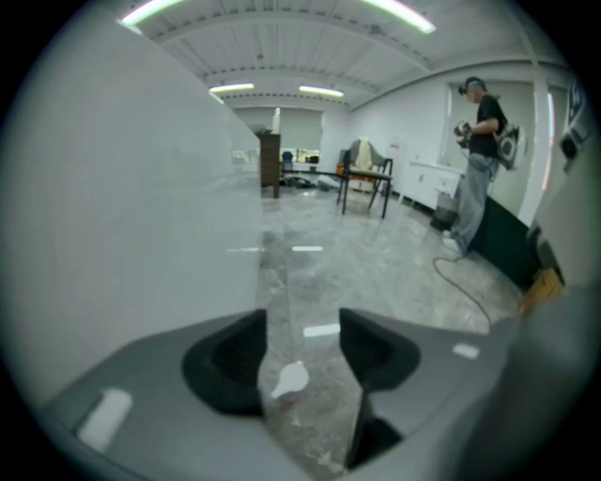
Query: Estimate how far from the lens the spot at pixel (396, 236) is. [mm] Roughly is fine. Answer in a sentence.
Result: Measured from the camera, the spot at pixel (396, 236) is 1039 millimetres away.
Query: What is the distance between the spot at pixel (396, 236) and the spot at pixel (401, 126), measured point to point (mm)? Roughly is fine. Answer in a sentence.
Result: The distance separating the spot at pixel (396, 236) and the spot at pixel (401, 126) is roughly 3230 millimetres.
Query: the spot at pixel (201, 299) or the spot at pixel (338, 188) nearer to camera
Answer in a sentence.
Result: Of the spot at pixel (201, 299) and the spot at pixel (338, 188), the lower depth value goes to the spot at pixel (201, 299).
Query: How much further from the camera does the spot at pixel (401, 126) appear to be than the spot at pixel (191, 217) (mm)? Roughly is fine. Answer in a sentence.
Result: Measured from the camera, the spot at pixel (401, 126) sits behind the spot at pixel (191, 217) by 2170 millimetres.
Query: the depth at the spot at pixel (394, 151) (mm)? Roughly is fine. Answer in a sentence.
Result: Seen from the camera, the spot at pixel (394, 151) lies at a depth of 2497 millimetres.
